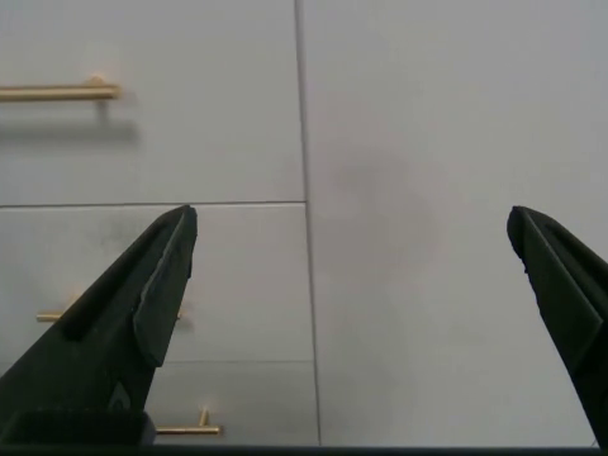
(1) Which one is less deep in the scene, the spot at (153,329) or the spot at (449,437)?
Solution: the spot at (153,329)
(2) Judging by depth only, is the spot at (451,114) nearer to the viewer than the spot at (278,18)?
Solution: no
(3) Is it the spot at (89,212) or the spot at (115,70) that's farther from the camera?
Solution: the spot at (89,212)
